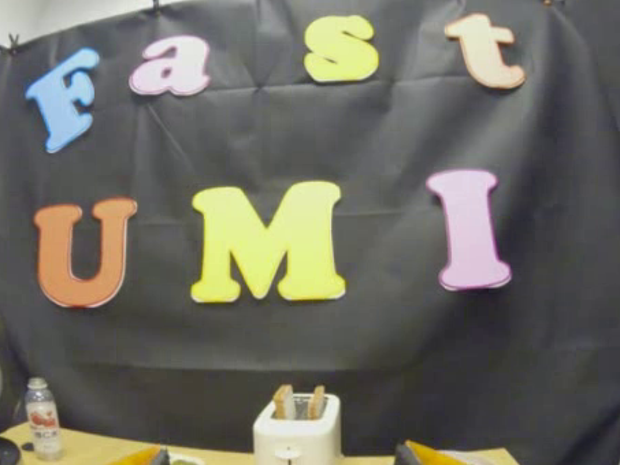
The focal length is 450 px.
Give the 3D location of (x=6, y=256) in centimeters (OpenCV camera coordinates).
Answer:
(-87.7, 5.4, 105.5)

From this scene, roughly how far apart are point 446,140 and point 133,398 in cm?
106.4

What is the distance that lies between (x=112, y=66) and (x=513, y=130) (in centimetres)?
116.4

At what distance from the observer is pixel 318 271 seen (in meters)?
1.00

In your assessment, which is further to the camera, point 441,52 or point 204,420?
point 441,52

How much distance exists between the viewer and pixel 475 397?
88.8 cm

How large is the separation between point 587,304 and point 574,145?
454 millimetres

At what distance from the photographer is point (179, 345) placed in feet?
3.21

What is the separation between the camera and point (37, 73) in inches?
47.49

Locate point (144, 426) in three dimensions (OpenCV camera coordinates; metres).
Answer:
(-0.407, 0.539, 0.932)

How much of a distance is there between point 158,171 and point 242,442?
2.630 feet

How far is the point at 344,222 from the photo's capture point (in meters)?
1.02

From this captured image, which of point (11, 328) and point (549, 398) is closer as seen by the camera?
point (549, 398)

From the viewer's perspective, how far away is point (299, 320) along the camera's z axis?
0.98 metres

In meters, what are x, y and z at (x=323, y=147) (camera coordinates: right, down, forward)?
(0.036, -0.242, 1.075)

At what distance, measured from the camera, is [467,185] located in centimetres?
99.2

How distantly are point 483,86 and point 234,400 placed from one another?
3.616 ft

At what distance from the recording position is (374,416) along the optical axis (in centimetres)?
90.8

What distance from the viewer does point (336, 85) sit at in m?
1.10

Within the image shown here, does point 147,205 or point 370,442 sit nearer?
point 370,442

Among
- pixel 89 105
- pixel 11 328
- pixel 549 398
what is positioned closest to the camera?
pixel 549 398

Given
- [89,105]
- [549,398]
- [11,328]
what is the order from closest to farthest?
[549,398]
[11,328]
[89,105]

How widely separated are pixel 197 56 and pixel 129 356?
0.95 metres
